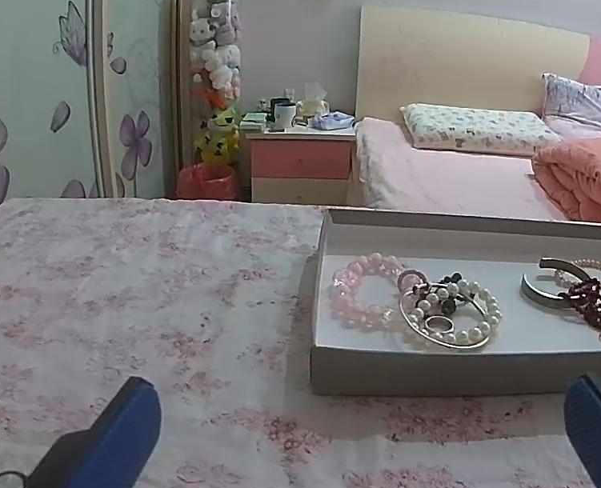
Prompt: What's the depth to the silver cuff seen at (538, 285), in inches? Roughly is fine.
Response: 15 in

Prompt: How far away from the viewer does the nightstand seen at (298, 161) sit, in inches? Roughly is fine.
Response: 83 in

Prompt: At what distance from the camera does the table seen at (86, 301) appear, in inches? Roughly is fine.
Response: 14 in

